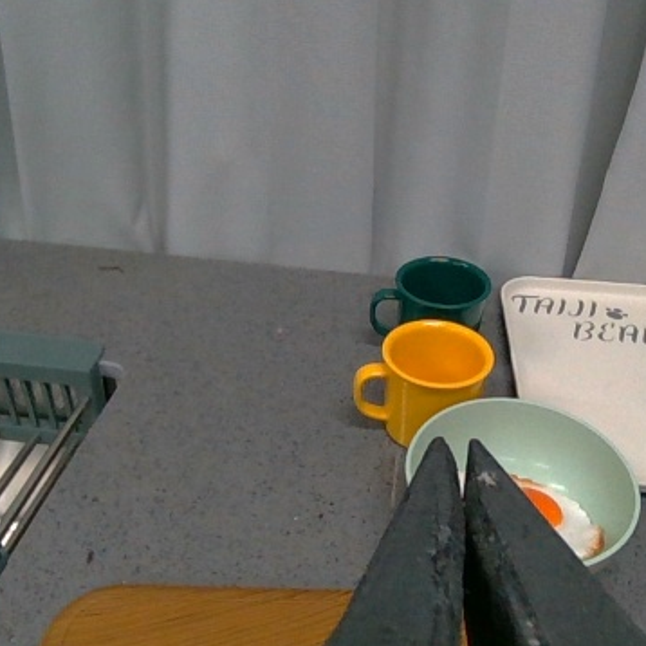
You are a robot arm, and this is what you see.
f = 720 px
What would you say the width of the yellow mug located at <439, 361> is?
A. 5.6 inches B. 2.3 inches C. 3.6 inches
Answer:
C
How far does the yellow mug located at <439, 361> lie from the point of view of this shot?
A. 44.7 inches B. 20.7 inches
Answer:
B
